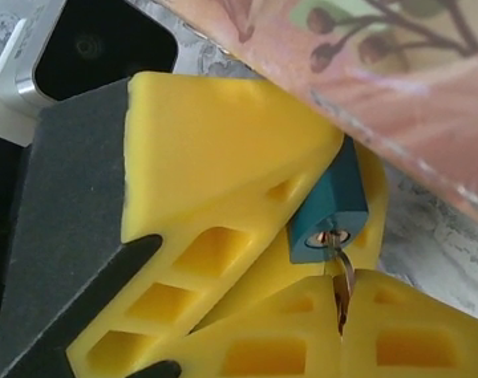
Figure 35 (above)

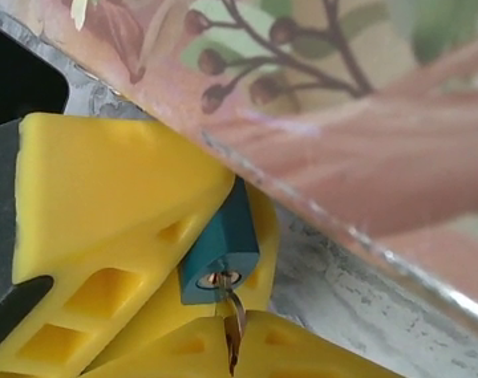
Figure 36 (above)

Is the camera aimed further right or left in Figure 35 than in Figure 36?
left

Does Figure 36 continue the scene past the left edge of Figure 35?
no

